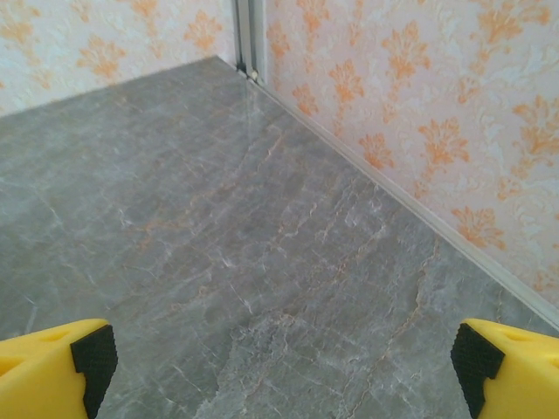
Say which is nearer to the lens: the spot at (252, 255) or the spot at (80, 121).
(A) the spot at (252, 255)
(B) the spot at (80, 121)
-> A
Compute the depth of the spot at (234, 35) in camera coordinates.
(A) 51.9 cm
(B) 108.2 cm
-> A
When you look at this picture and think about how far things are from the camera, which would you say is nearer, the spot at (70, 255) or the spot at (544, 49)?
(A) the spot at (70, 255)
(B) the spot at (544, 49)
-> B
Let me know the depth of the spot at (224, 243).
(A) 41.5 cm
(B) 20.4 cm
(C) 29.1 cm
(D) 59.2 cm
-> C
